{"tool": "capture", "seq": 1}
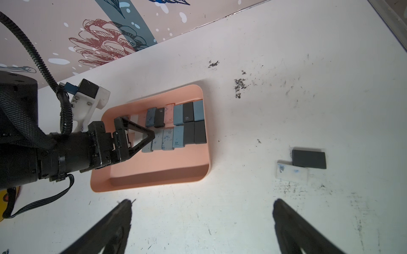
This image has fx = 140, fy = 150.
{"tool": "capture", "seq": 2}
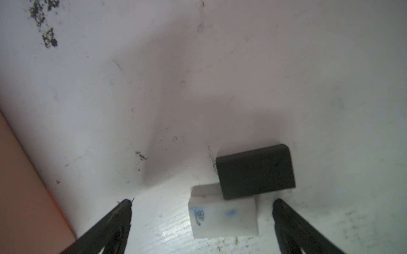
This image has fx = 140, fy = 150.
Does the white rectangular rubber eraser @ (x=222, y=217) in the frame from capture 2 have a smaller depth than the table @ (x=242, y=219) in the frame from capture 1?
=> yep
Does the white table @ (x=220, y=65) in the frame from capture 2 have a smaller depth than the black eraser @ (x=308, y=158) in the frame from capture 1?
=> yep
